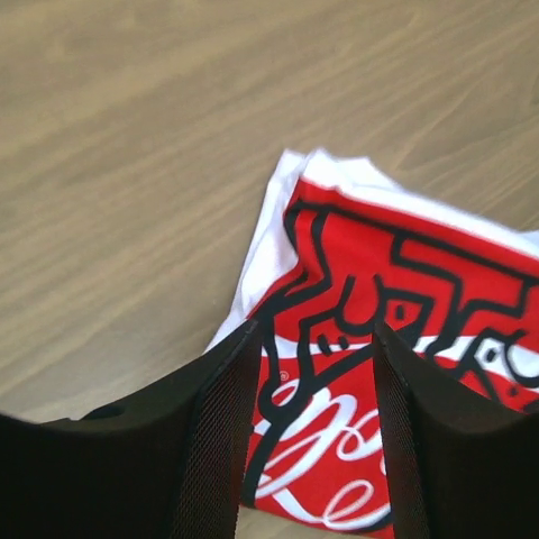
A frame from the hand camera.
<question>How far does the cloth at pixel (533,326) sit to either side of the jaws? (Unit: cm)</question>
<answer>right 13.2</answer>
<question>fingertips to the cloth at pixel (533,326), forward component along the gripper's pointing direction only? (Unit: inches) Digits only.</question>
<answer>2.7</answer>
